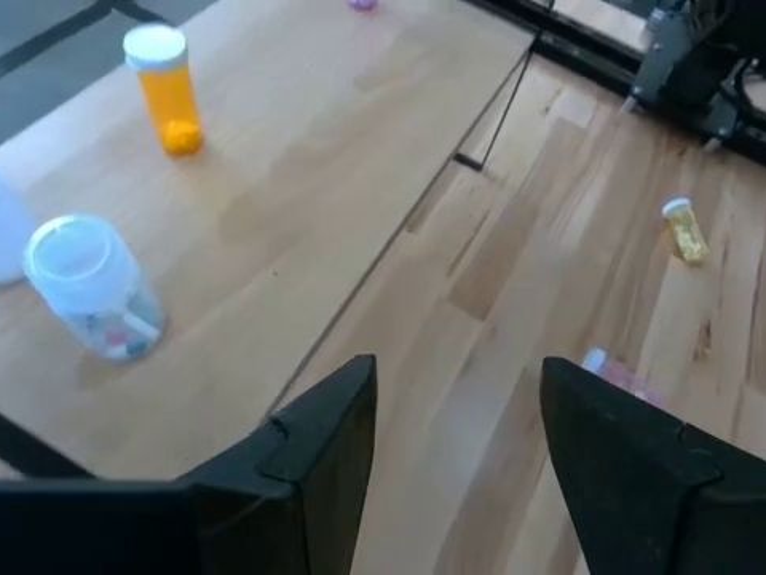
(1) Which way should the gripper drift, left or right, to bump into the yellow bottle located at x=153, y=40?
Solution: left
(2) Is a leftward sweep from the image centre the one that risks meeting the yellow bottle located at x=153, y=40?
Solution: yes
